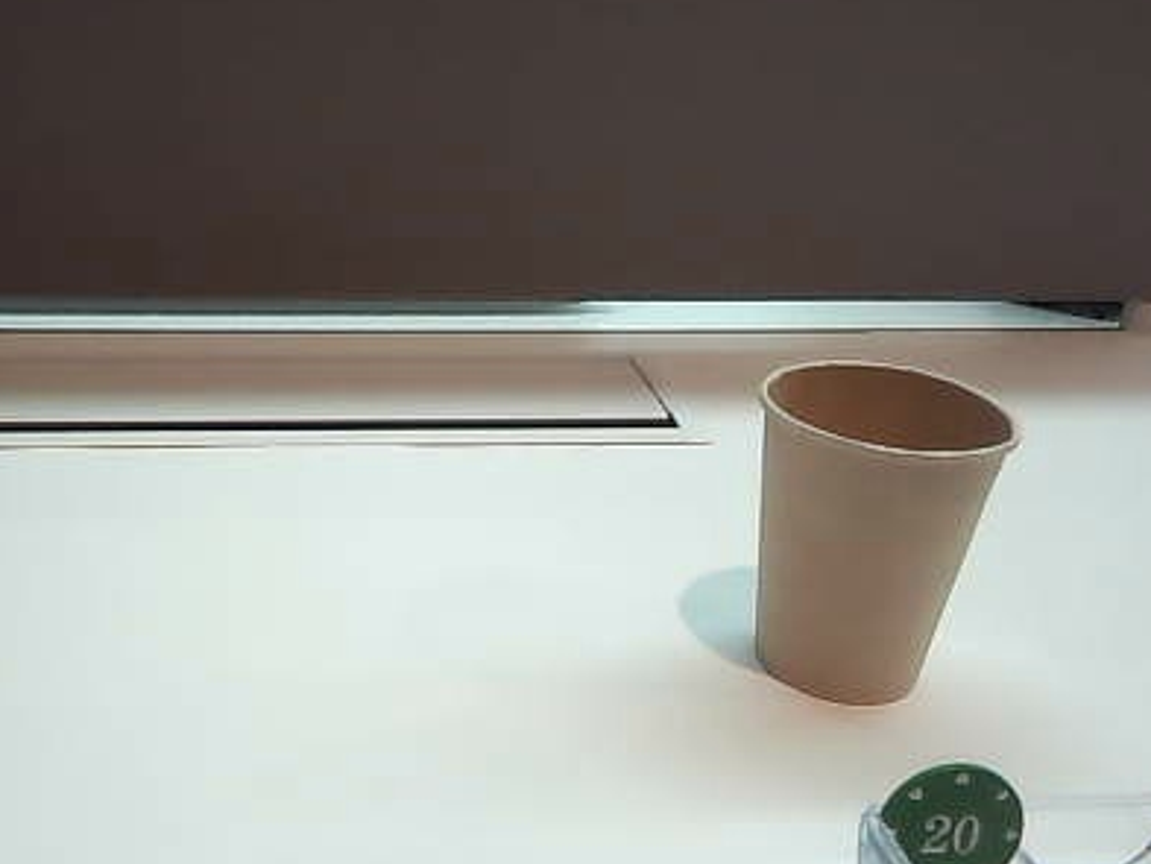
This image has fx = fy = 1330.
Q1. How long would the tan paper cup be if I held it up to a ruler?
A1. 0.109 m

